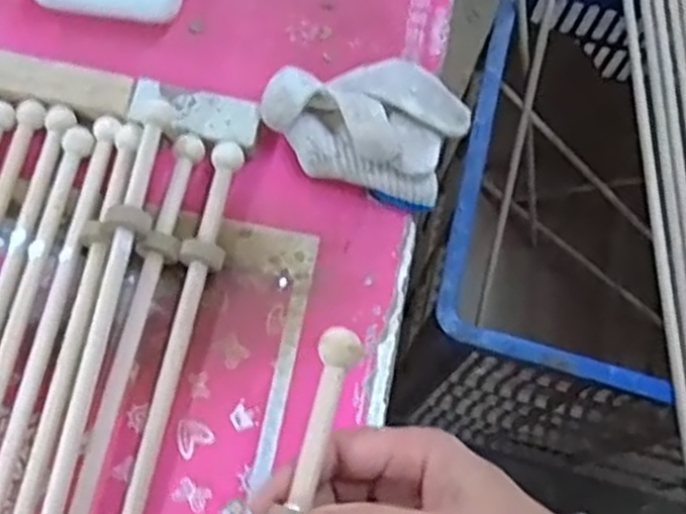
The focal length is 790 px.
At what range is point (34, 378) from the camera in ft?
1.375

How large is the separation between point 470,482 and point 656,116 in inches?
23.08

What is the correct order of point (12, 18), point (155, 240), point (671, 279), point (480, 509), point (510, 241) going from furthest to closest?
point (510, 241), point (671, 279), point (12, 18), point (155, 240), point (480, 509)

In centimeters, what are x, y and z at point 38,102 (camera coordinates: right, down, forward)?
(-18.9, -9.6, 47.7)

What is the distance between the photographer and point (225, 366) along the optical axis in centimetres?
43.8

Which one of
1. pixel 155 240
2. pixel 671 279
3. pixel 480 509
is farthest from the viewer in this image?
pixel 671 279

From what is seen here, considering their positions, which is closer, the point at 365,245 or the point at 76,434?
the point at 76,434

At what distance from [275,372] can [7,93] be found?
24.2 centimetres

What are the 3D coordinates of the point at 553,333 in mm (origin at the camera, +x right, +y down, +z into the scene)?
(301, 111, 1171)

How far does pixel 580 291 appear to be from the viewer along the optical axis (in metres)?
1.142

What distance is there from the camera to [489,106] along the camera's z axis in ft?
2.653

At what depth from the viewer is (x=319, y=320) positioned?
0.455 meters

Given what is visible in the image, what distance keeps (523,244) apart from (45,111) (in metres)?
0.822

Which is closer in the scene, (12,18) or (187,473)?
(187,473)

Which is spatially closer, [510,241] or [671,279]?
[671,279]

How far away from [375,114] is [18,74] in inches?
8.85

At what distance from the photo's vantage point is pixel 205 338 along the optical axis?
1.451ft

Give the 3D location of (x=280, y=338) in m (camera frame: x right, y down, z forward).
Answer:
(-0.036, 0.047, 0.448)

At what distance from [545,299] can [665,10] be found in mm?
447

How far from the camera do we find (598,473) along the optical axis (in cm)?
105.3

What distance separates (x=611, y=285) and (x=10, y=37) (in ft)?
2.809

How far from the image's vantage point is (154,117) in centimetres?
45.0

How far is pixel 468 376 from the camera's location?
85.2 centimetres
